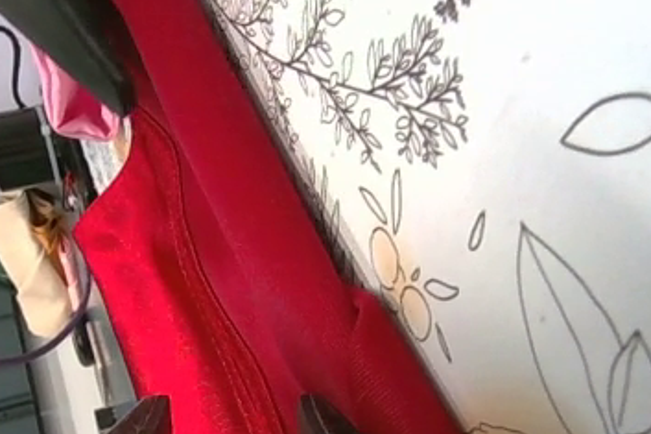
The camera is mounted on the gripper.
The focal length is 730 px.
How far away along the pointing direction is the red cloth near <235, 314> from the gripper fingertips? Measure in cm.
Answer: Looks like 3.6 cm.
